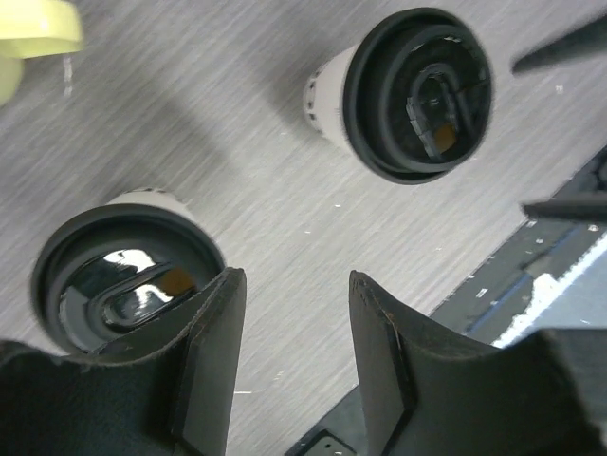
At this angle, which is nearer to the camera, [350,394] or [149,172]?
[149,172]

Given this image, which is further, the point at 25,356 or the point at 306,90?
the point at 306,90

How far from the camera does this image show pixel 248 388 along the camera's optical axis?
35.7cm

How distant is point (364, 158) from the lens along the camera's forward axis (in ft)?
0.638

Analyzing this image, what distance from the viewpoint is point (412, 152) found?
19.1 centimetres

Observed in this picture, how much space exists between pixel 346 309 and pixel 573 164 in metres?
0.293

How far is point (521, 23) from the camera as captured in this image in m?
0.325

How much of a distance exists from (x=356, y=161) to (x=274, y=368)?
0.209 m

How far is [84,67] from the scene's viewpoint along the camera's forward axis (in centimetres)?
23.6

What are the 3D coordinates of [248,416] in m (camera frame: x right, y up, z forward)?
(-0.056, -0.185, 0.368)

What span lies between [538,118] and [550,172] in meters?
0.065

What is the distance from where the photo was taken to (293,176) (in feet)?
0.995

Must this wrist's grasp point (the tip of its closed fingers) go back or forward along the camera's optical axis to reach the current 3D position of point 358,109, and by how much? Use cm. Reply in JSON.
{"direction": "forward", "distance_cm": 3.5}

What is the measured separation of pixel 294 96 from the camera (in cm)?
28.3

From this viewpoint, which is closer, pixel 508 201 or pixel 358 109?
pixel 358 109

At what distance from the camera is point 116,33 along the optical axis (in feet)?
0.771

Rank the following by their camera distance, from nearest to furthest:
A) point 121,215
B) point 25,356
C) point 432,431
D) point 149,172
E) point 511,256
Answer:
point 25,356, point 432,431, point 121,215, point 149,172, point 511,256

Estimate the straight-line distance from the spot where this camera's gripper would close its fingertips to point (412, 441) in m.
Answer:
0.084

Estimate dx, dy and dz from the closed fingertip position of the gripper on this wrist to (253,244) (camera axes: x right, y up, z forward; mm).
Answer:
(-39, 6, 162)

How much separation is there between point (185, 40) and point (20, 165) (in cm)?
13.6

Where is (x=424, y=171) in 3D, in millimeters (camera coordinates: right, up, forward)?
(64, 31, 198)

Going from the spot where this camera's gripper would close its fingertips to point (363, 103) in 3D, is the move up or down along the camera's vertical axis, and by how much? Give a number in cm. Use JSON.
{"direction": "up", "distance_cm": 8.1}

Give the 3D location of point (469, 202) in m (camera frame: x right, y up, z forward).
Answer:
(0.164, 0.027, 0.370)

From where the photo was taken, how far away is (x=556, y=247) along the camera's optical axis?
42.9cm

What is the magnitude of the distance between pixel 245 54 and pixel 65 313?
20.0 centimetres

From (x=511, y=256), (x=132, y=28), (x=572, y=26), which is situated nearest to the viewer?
(x=132, y=28)

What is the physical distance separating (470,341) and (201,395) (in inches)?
2.37
